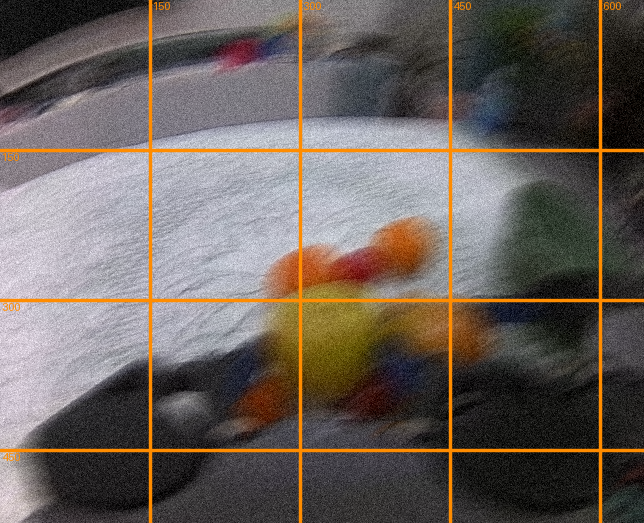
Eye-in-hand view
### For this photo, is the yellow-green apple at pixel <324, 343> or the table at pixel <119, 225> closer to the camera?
the yellow-green apple

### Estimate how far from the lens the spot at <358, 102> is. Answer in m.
1.360 m

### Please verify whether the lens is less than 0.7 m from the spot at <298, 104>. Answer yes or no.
no

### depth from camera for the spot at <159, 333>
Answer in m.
0.187 m

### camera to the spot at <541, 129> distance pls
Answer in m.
2.308 m

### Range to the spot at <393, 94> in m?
1.574 m

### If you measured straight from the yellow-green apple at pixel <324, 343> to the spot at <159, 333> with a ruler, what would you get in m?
0.132 m

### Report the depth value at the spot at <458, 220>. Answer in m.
0.330 m

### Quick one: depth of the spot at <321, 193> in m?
0.327 m

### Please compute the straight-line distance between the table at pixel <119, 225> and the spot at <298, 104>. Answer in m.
1.416 m

